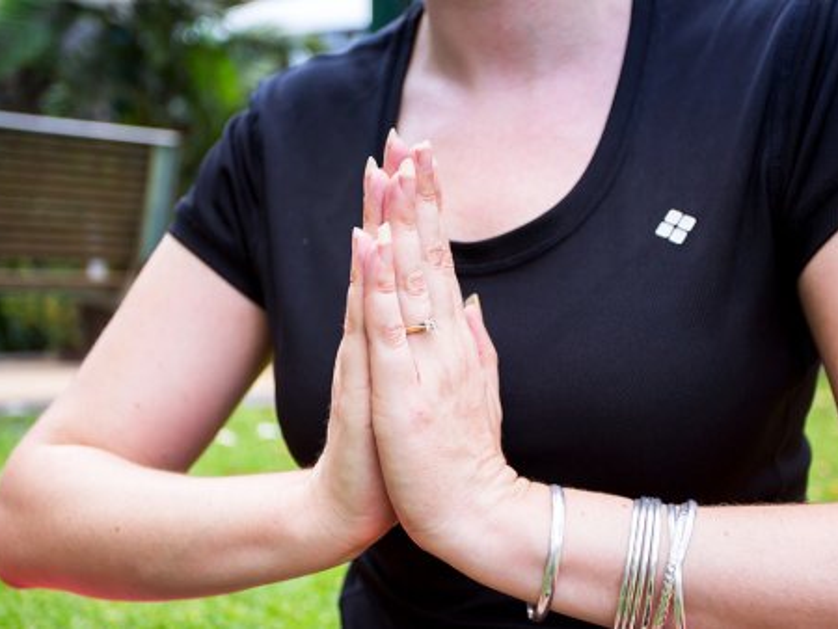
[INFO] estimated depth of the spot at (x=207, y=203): 112 centimeters.
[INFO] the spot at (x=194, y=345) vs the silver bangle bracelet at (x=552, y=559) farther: The spot at (x=194, y=345).
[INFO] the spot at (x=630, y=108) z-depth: 100 centimeters.
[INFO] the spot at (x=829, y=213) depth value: 93 centimeters.
